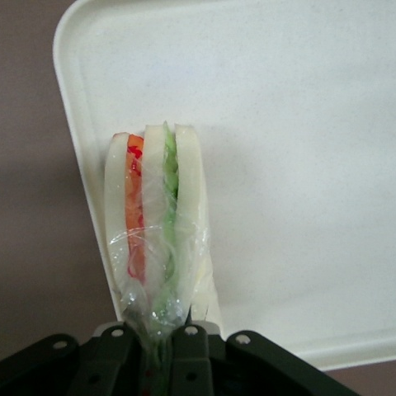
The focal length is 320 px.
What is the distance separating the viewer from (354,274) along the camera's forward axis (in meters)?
0.229

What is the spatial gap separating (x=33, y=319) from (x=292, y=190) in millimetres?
207

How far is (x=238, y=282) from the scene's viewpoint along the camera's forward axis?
0.748 ft

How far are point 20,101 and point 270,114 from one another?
0.506 ft

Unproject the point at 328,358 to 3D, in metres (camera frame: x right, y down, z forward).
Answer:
(0.101, 0.125, 0.244)

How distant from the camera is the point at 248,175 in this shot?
0.210 m

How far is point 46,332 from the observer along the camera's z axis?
0.236 meters

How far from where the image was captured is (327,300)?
9.21 inches

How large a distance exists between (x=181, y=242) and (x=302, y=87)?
127 mm

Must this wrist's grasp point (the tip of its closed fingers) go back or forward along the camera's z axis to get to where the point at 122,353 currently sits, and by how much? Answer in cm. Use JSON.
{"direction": "back", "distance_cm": 5.9}

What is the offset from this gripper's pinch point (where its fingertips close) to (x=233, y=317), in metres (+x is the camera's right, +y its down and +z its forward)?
(0.035, 0.034, 0.072)

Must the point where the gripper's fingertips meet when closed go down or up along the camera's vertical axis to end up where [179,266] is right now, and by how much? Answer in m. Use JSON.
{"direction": "up", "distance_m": 0.026}

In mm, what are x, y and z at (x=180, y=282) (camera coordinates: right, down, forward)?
(-7, 35, 132)

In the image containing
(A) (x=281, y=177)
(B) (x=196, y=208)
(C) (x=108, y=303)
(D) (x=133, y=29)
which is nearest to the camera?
(B) (x=196, y=208)

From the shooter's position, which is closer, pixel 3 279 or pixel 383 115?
pixel 383 115

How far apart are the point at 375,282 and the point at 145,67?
8.59 inches

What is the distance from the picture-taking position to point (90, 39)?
0.615ft

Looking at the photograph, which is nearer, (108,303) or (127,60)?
(127,60)

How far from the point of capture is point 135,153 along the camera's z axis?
0.559 feet

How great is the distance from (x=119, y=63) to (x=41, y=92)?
2.04 inches

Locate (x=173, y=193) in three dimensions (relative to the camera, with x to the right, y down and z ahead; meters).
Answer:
(-0.012, -0.002, 0.154)

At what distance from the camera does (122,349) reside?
0.107 m

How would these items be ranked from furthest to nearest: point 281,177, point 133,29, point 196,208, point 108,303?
point 108,303 > point 281,177 > point 133,29 > point 196,208

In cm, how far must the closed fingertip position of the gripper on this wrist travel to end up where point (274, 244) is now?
8.9

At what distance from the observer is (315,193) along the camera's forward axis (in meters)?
0.214

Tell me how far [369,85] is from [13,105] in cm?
22.0

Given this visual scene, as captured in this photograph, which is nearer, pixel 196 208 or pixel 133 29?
pixel 196 208
